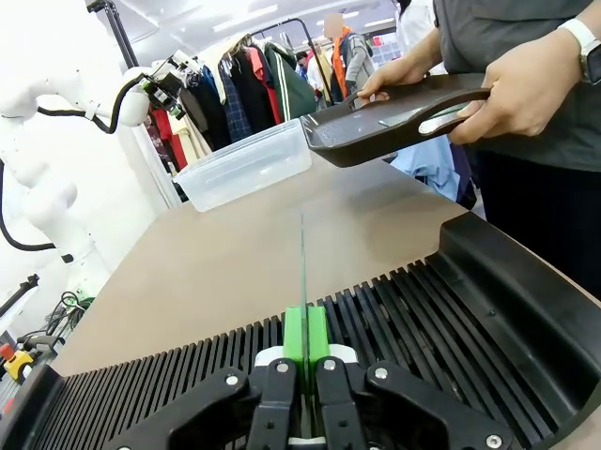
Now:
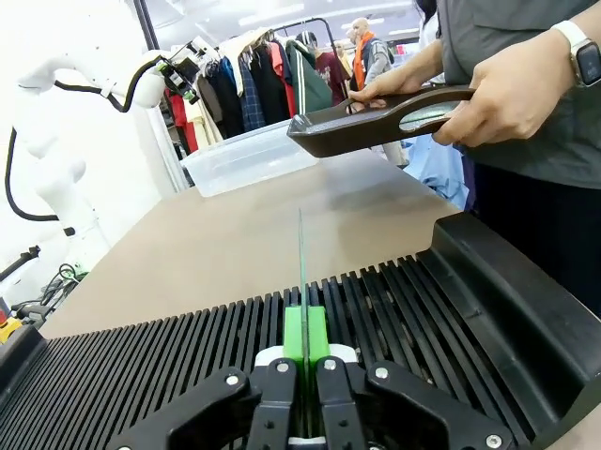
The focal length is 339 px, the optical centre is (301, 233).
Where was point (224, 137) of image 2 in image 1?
[212, 146]
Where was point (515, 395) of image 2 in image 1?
[535, 390]
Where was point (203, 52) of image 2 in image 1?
[184, 65]
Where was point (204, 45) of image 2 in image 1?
[185, 58]
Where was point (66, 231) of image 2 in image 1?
[64, 258]
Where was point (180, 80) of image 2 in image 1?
[165, 96]
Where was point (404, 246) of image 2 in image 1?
[412, 250]
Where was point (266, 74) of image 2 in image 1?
[247, 80]
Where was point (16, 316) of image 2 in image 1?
[23, 348]
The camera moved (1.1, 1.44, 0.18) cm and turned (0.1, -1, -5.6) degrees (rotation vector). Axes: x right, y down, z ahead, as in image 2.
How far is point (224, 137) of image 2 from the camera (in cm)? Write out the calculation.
In image 1: (212, 146)
Lens distortion: small
With the camera's turn undone = (212, 146) rotated by (-0.1, 1, 5.6) degrees = (227, 139)
Disparity in x = 227 - 224 = 3 px, too small to triangulate
Estimated depth: about 195.2 cm
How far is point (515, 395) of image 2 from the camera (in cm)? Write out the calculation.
In image 1: (535, 390)
Lens distortion: too large to triangulate
Estimated depth: about 12.7 cm
